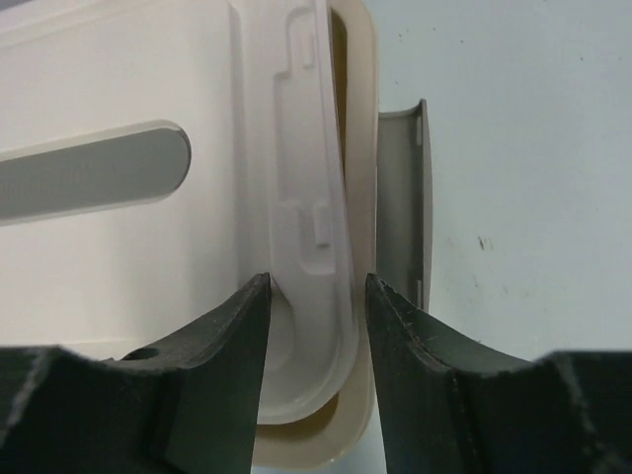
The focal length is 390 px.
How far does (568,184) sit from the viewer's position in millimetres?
267

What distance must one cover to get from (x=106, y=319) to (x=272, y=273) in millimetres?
76

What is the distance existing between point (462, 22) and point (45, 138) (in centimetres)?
29.7

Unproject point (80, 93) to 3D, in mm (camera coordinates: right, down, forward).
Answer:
(-113, -69, 179)

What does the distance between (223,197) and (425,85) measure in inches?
8.56

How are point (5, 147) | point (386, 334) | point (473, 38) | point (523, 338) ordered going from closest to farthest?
point (386, 334) < point (5, 147) < point (523, 338) < point (473, 38)

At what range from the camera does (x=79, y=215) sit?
6.72 inches

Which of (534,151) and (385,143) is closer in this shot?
(385,143)

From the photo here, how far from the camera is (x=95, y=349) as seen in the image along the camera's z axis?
0.16 metres

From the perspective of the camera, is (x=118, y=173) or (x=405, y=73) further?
(x=405, y=73)

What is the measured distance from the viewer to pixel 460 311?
0.27 m

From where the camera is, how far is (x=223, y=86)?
0.524 ft

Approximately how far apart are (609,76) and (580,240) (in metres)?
0.12

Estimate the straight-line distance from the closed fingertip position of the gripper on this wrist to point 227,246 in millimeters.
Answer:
38

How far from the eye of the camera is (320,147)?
14.6 cm

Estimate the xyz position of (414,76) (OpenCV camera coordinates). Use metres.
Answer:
(0.074, -0.129, 0.304)

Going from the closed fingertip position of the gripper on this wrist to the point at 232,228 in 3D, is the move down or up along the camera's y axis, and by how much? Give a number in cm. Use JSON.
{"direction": "up", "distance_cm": 2.1}

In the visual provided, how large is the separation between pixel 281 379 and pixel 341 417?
1.17 inches

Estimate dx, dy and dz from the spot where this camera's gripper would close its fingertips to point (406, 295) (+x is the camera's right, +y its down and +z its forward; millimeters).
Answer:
(40, 8, 25)

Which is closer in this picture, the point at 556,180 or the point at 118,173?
the point at 118,173

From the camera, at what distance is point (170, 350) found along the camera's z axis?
0.255ft

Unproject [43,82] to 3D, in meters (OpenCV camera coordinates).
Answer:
(-0.135, -0.077, 0.186)

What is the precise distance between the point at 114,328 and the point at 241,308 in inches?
3.35

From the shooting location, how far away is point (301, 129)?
14.8 centimetres

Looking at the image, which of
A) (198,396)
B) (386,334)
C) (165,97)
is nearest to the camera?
(198,396)

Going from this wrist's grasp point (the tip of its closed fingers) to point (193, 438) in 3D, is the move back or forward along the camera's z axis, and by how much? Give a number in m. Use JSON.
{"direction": "back", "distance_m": 0.085}

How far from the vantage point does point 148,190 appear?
0.536 feet
